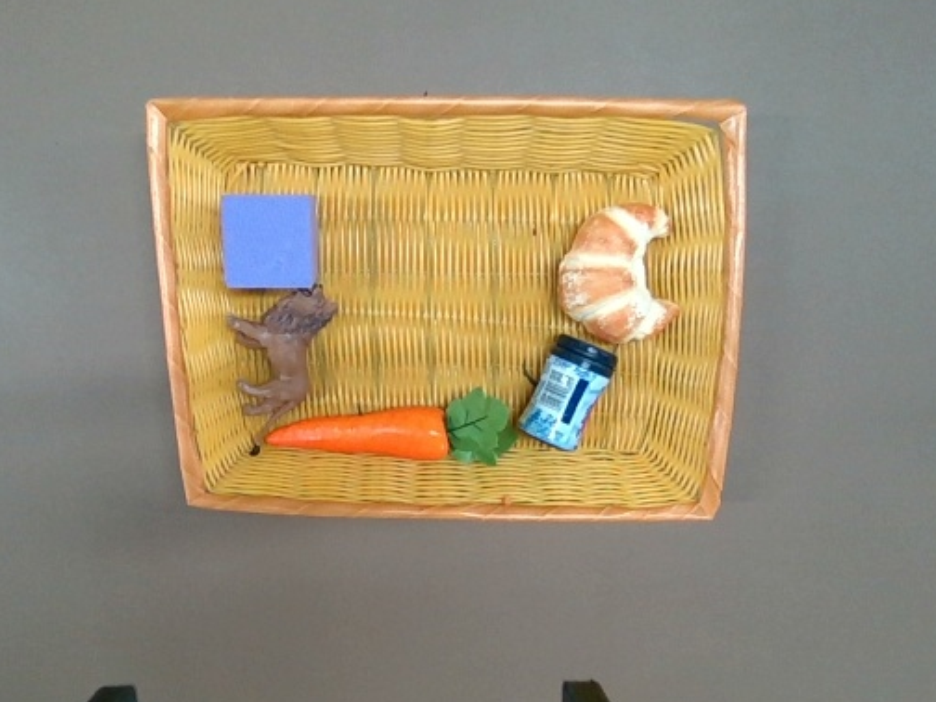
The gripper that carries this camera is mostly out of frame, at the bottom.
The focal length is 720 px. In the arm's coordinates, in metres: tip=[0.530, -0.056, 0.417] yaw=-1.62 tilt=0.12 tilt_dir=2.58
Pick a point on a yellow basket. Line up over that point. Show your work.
Yellow basket: pixel (437, 507)
Where the gripper would land: (413, 392)
Error right in the picture: about 0.018 m
Error up in the picture: about -0.076 m
Picture right, in the arm's axes = (cos(yaw), sin(yaw)) = (cos(-1.62), sin(-1.62)) = (-0.049, -0.999)
Picture up, in the arm's axes = (-sin(yaw), cos(yaw)) = (0.999, -0.049)
Move = error right * picture right + error up * picture up = 0.018 * (-0.049, -0.999) + (-0.076) * (0.999, -0.049) = (-0.077, -0.014) m
New position = tip + move = (0.530, -0.056) + (-0.077, -0.014) = (0.453, -0.070) m
Length of the move = sqrt((-0.077)^2 + (-0.014)^2) = 0.078 m
Lined up before moving (within 0.02 m)? 0.078 >= 0.02, so no
